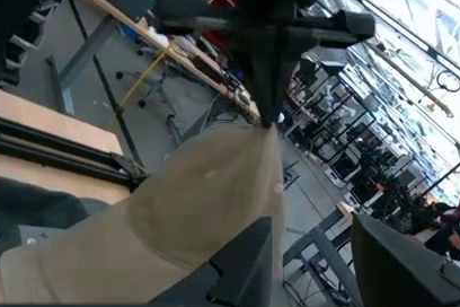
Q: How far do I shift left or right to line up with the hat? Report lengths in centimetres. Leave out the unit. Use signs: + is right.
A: -20.5
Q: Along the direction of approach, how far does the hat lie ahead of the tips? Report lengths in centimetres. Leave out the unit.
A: 16.3
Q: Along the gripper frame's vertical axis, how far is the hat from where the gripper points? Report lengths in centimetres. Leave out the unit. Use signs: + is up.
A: -13.9
